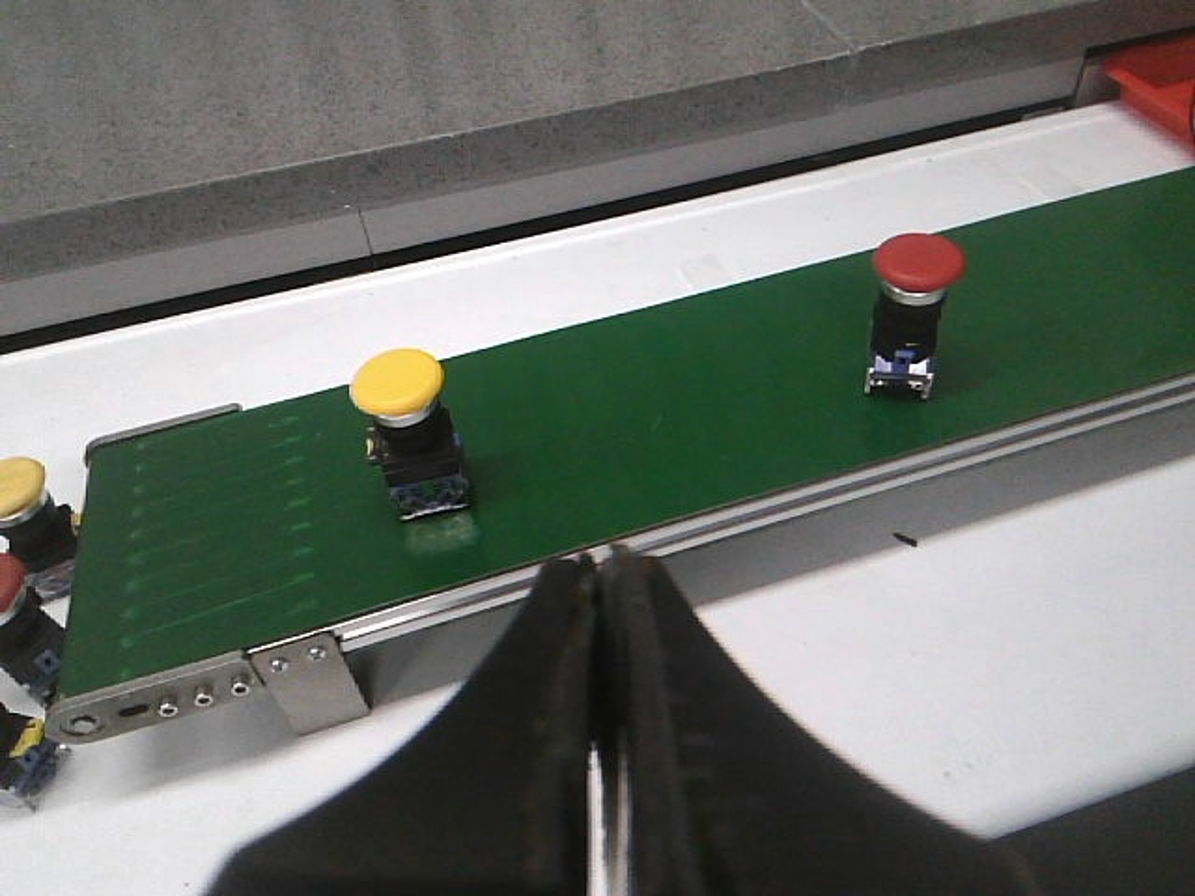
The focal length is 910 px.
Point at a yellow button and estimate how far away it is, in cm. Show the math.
Location: (400, 381)
Endpoints: (353, 382), (443, 382)
Span in the image = 443 - 353 = 90 px
Physical span: about 3.7 cm
Distance from the camera = focal length * physical span / span in the image = 910 * 3.7 / 90 = 37.4 cm
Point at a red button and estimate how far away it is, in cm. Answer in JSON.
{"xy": [919, 262], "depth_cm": 39.9}
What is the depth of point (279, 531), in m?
0.420
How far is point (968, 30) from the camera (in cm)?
67.6
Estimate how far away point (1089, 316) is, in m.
0.474
